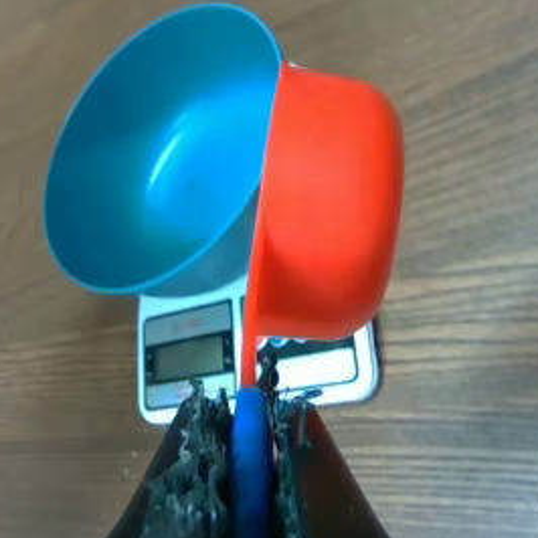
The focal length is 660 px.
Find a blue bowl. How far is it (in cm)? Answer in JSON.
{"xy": [160, 146], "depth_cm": 42.3}
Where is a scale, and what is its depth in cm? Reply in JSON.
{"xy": [187, 326], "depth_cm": 39.0}
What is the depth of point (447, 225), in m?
0.35
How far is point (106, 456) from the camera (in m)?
0.41
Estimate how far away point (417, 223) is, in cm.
35.7
